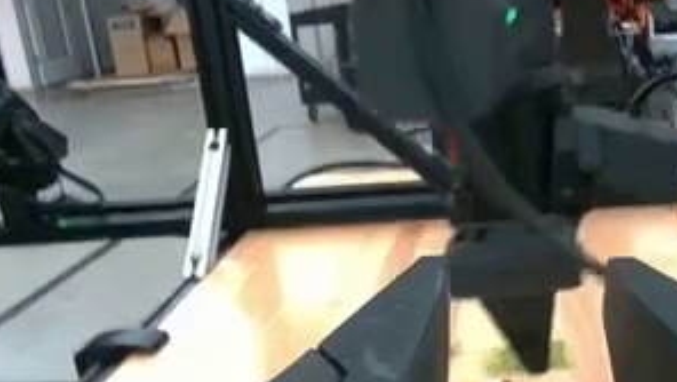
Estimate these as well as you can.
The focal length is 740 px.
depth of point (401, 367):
7.0 cm
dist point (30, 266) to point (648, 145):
314.5 cm
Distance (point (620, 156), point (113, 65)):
553.9 cm
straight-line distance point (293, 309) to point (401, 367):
51.2 cm
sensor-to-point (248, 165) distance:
75.4 cm
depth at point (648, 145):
32.7 cm
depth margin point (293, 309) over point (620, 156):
24.5 cm
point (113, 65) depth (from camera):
552.3 cm
